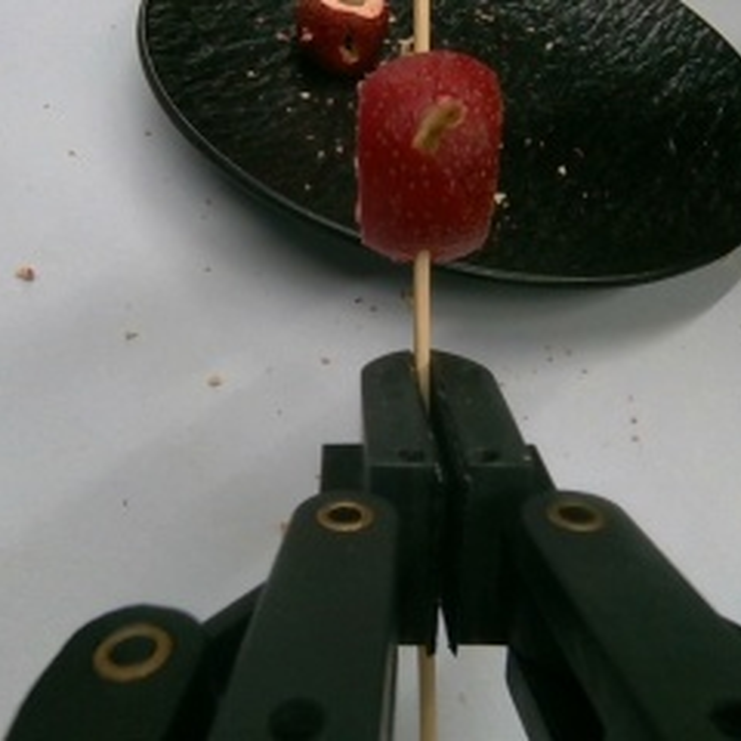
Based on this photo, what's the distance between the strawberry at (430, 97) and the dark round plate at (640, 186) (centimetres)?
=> About 14.9cm.
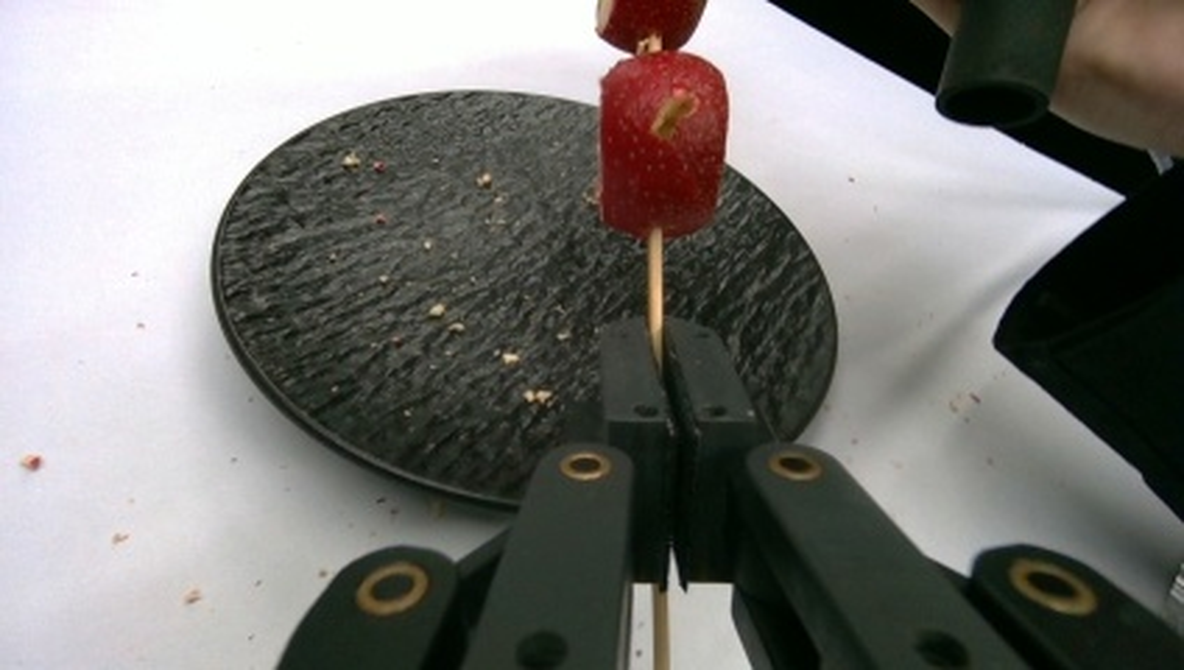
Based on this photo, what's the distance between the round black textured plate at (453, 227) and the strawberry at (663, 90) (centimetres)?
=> About 14.8cm.
